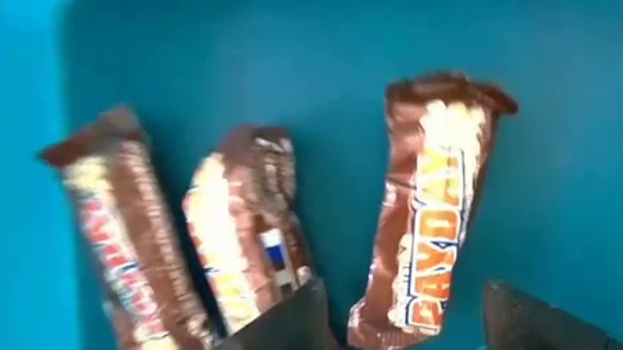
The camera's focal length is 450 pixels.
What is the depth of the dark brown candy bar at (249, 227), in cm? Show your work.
Actual size ≈ 3.3 cm
Opposite edges: (193, 237), (297, 219)
Size in pixels = √((297 - 193)² + (237 - 219)²) = 106 px
Distance = focal length × actual size / size in pixels = 450 × 3.3 / 106 = 14.0 cm
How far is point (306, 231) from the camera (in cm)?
16.8
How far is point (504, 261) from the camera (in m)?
0.162
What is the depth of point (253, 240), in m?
0.141
